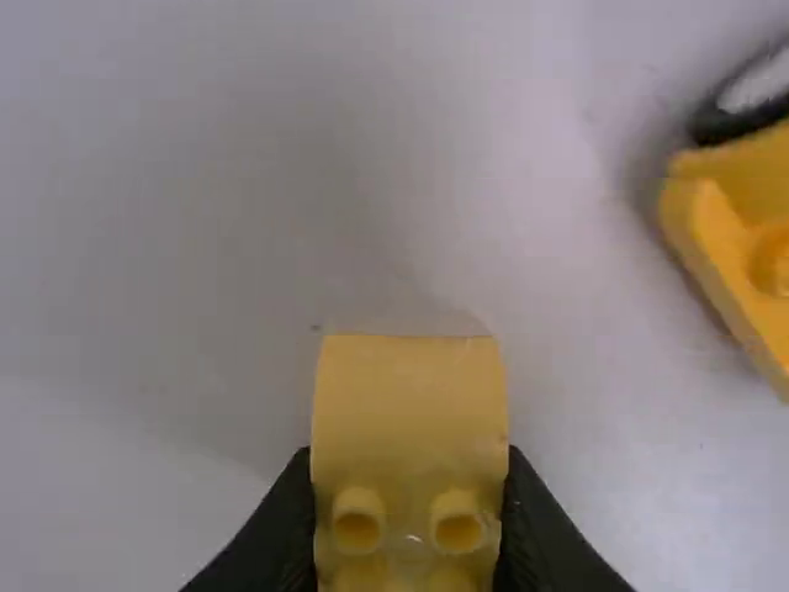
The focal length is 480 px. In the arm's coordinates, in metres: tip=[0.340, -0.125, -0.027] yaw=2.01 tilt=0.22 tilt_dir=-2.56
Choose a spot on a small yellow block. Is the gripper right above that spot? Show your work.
Small yellow block: pixel (409, 395)
Spot straight below the gripper: (407, 475)
Error right in the picture ≈ 0.001 m
Error up in the picture ≈ 0.024 m
Picture right, in the arm's axes = (cos(yaw), sin(yaw)) = (cos(2.01), sin(2.01)) = (-0.425, 0.905)
Picture up, in the arm's axes = (-sin(yaw), cos(yaw)) = (-0.905, -0.425)
Move = error right × picture right + error up × picture up = 0.001 × (-0.425, 0.905) + 0.024 × (-0.905, -0.425) = (-0.022, -0.009) m
New position = tip + move = (0.340, -0.125) + (-0.022, -0.009) = (0.318, -0.134) m
Distance to move = √((-0.022)² + (-0.009)²) = 0.024 m
Lined up (within 0.02 m)? 0.024 ≥ 0.02, so no
